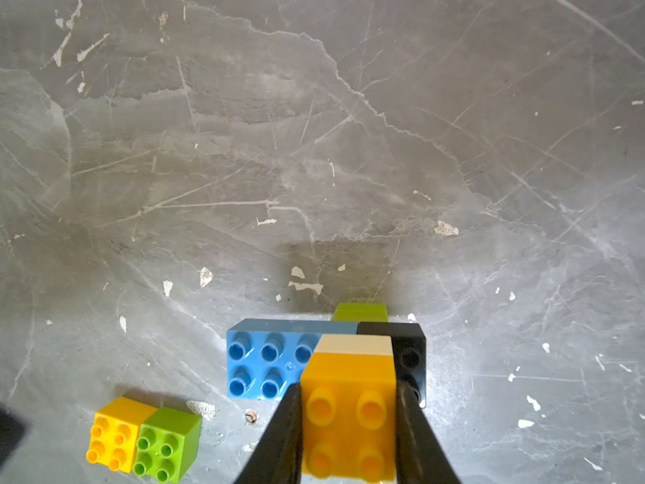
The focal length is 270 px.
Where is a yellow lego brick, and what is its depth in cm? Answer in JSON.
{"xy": [118, 419], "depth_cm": 16.6}
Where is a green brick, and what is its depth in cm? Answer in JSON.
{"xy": [169, 432], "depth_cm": 16.5}
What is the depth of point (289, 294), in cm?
17.2
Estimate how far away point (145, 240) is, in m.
0.176
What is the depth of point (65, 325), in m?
0.182
